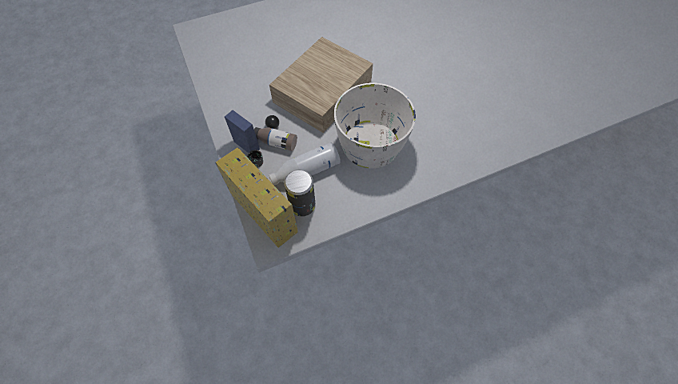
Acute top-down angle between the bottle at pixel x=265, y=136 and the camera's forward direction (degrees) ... 73
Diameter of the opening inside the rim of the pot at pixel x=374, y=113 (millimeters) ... 192
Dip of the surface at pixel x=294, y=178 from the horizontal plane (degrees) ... 0
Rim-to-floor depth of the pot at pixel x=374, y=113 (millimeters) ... 129
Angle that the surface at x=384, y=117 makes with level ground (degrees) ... 77
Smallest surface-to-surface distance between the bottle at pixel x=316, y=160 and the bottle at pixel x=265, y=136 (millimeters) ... 38
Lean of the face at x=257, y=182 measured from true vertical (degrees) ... 90
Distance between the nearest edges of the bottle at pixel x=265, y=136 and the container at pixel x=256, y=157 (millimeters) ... 33
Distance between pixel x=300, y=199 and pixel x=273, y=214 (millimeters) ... 97
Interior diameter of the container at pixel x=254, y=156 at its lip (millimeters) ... 33
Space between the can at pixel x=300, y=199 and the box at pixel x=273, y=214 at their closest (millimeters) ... 22
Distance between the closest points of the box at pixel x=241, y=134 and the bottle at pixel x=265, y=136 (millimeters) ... 8
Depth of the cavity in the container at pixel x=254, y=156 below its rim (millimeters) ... 26
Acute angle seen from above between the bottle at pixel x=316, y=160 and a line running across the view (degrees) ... 27
